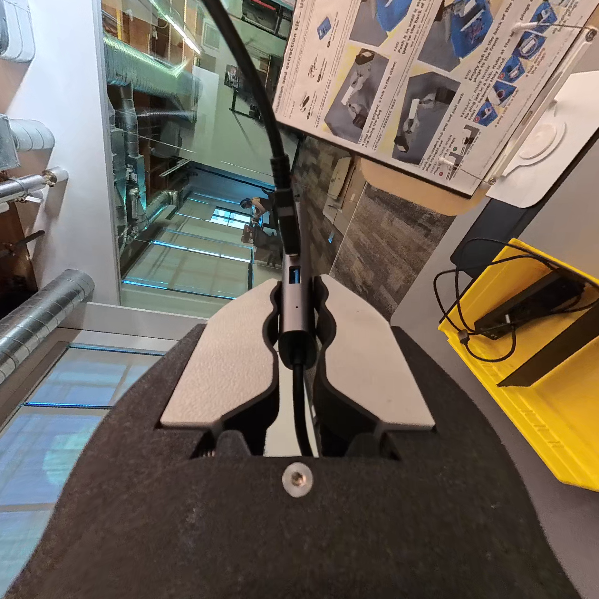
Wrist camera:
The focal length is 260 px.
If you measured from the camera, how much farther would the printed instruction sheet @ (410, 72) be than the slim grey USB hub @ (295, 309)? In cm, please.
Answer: Approximately 30.5 cm.
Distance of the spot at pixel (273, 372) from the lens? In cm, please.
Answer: Close to 7.6 cm.
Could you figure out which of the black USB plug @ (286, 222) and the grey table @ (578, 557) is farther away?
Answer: The grey table is farther.
